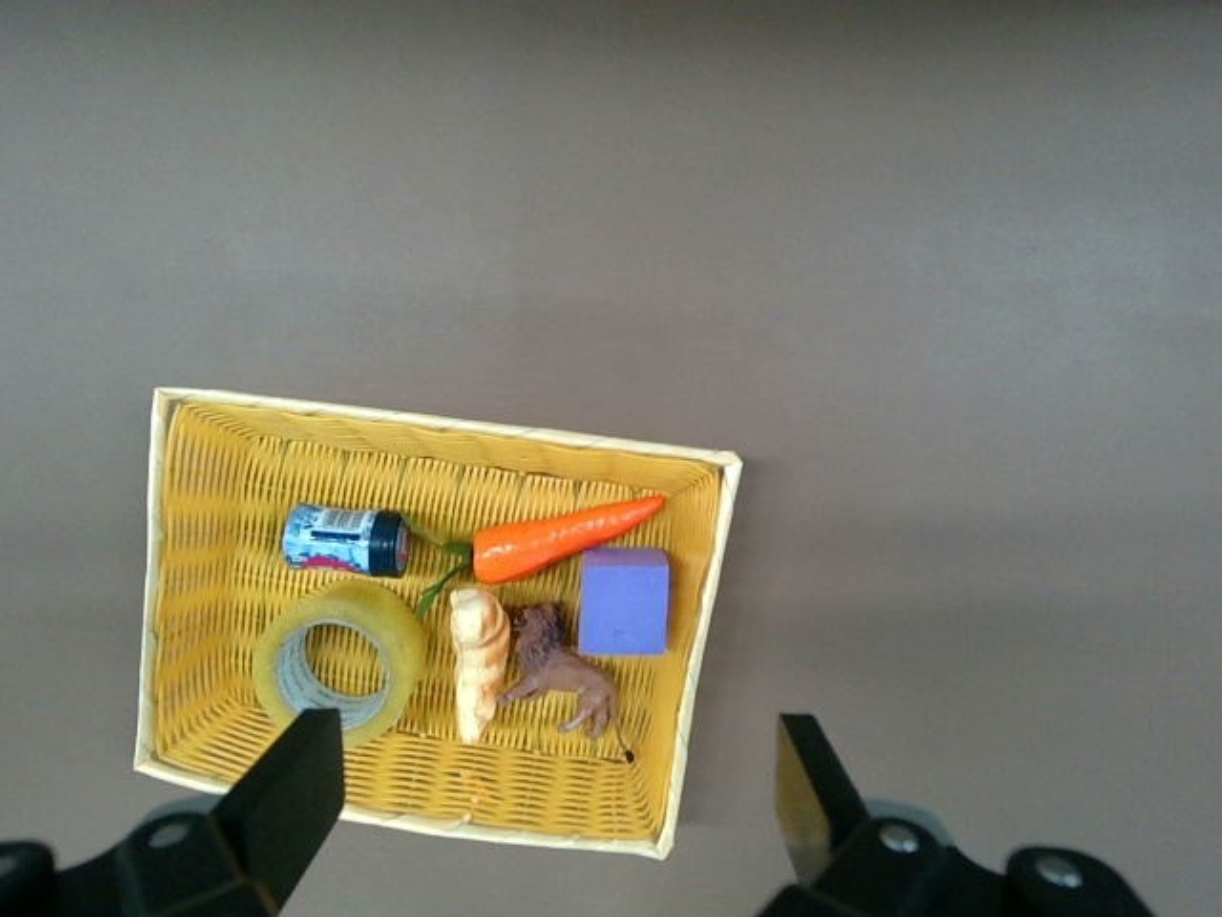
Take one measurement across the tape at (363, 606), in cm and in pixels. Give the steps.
Real size ≈ 10.9 cm
Opposite edges: (272, 621), (406, 701)
Apparent size = √((406 - 272)² + (701 - 621)²) = 156 px
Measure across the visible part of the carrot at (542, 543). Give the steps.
Real size ≈ 13.1 cm
Opposite edges: (473, 561), (651, 516)
Apparent size = √((651 - 473)² + (561 - 516)²) = 184 px
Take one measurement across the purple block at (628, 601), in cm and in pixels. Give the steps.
Real size ≈ 5.8 cm
Opposite edges: (581, 601), (667, 601)
Apparent size = 667 - 581 = 86 px
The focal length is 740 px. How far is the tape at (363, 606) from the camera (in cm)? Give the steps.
Depth = focal length × real size / apparent size = 740 × 10.9 / 156 = 51.7 cm
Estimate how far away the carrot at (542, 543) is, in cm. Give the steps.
Depth = focal length × real size / apparent size = 740 × 13.1 / 184 = 52.7 cm
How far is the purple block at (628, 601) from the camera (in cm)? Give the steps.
Depth = focal length × real size / apparent size = 740 × 5.8 / 86 = 49.9 cm
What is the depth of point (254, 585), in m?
0.56
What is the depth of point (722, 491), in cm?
49.8
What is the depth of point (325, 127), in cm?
53.0
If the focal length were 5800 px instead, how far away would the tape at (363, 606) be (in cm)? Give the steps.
Depth = focal length × real size / apparent size = 5800 × 10.9 / 156 = 405.3 cm
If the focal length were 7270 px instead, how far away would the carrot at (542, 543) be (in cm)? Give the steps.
Depth = focal length × real size / apparent size = 7270 × 13.1 / 184 = 517.6 cm
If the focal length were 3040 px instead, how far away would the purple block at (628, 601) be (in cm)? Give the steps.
Depth = focal length × real size / apparent size = 3040 × 5.8 / 86 = 205.0 cm
